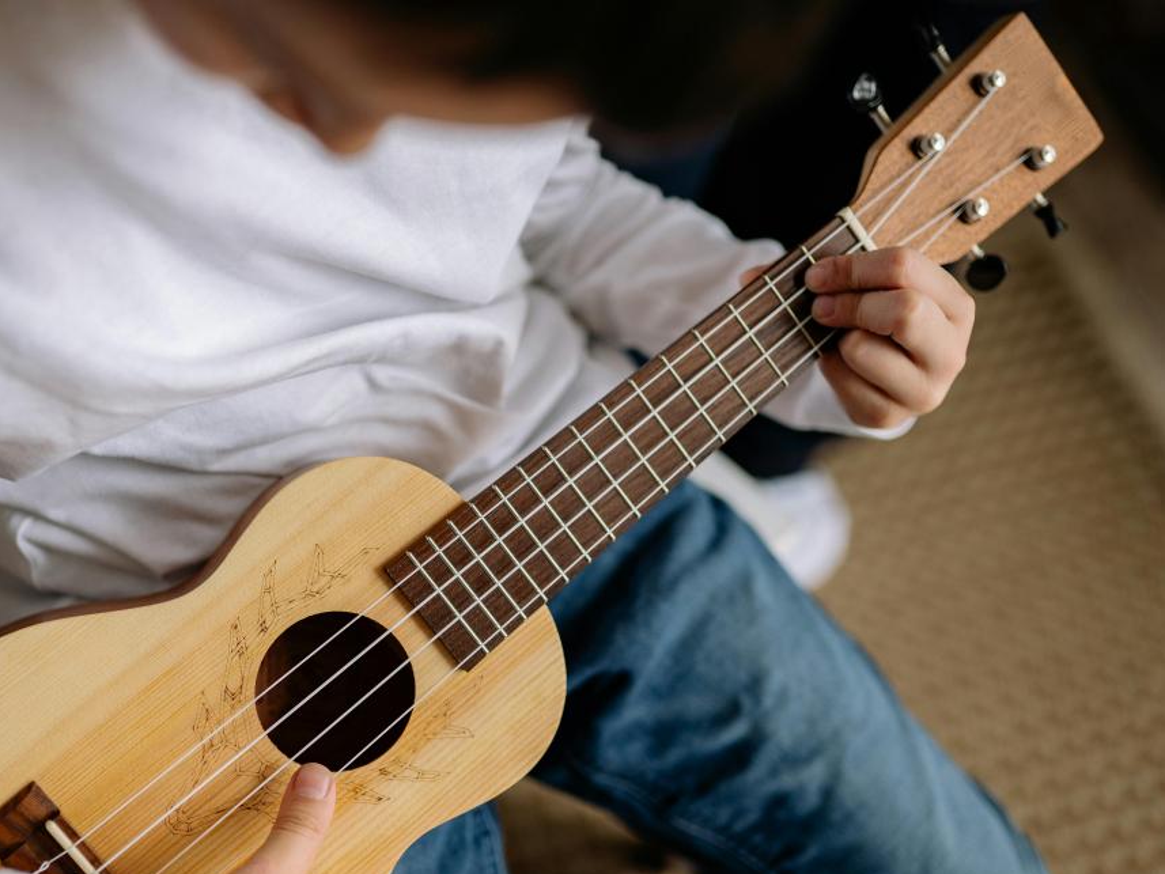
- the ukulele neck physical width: 0.041 m
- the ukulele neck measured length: 0.202 m
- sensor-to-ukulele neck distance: 0.530 m
